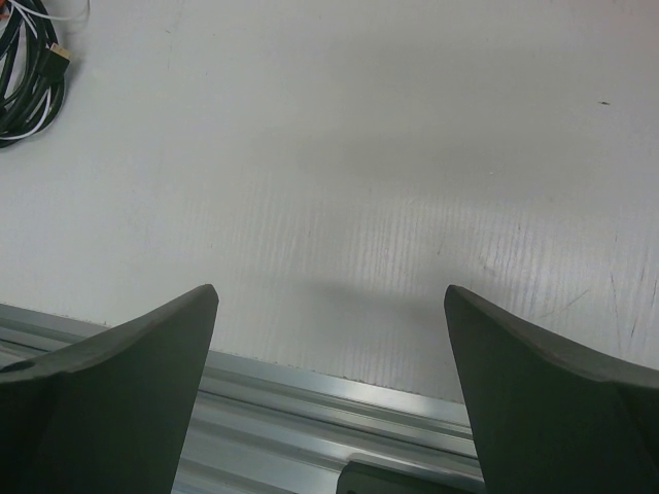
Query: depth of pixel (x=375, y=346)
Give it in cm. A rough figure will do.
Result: approximately 25cm
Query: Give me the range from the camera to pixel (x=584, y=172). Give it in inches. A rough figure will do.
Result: approximately 9in
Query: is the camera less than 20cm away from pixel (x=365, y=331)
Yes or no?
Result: no
